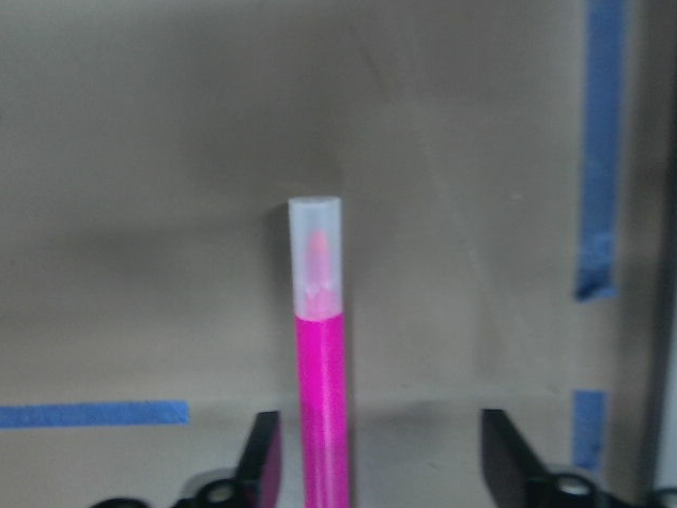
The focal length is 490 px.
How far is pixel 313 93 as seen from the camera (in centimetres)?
17.0

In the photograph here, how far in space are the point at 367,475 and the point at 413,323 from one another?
73mm

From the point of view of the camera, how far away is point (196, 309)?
0.644ft

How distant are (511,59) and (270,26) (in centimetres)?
8.1

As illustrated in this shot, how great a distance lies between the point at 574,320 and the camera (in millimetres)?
183

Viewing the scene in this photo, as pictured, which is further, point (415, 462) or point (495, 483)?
point (415, 462)

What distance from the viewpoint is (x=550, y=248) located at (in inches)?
6.97

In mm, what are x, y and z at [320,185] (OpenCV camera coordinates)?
(-7, -25, 179)

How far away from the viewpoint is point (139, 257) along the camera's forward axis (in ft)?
0.63

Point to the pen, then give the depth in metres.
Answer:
[323,404], 0.186 metres

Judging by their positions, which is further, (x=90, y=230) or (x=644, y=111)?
(x=90, y=230)

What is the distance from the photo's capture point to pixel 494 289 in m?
0.18

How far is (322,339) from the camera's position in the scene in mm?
182

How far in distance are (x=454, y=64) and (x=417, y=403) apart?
0.13 m

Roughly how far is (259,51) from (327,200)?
5.5 centimetres

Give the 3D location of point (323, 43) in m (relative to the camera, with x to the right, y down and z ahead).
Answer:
(-0.005, -0.071, 0.165)

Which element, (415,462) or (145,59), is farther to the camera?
(415,462)

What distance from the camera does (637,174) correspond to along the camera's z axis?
168 millimetres
